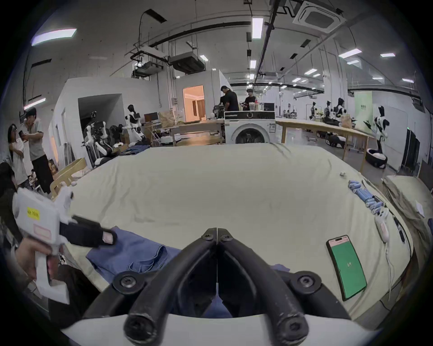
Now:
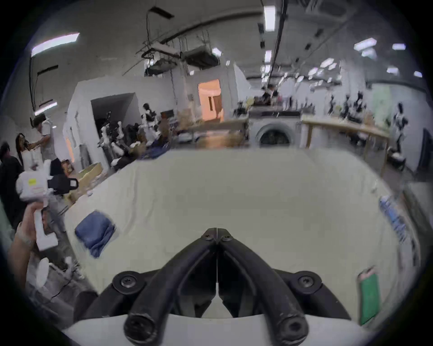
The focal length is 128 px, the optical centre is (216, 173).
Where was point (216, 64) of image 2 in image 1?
[201, 70]
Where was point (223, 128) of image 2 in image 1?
[202, 130]
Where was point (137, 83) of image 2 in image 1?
[124, 85]
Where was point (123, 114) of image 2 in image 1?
[108, 114]
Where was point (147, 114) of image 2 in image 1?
[131, 116]
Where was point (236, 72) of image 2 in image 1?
[221, 79]
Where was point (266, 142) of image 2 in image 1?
[242, 142]
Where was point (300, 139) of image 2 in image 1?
[275, 138]
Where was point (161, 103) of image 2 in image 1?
[145, 105]
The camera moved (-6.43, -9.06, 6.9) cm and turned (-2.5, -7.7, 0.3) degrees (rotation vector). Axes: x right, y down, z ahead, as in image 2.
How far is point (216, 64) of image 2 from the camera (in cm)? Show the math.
In image 1: (201, 70)
Lens distortion: too large to triangulate
Depth by eye ~ 463.8 cm
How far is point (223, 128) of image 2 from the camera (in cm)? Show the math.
In image 1: (202, 130)
Lens distortion: small
Without the rotation = (202, 130) rotated by (2.5, 7.7, -0.3) degrees = (219, 124)
Shift in x = 219 - 223 = -4 px, too small to triangulate
Depth by eye ~ 153.1 cm
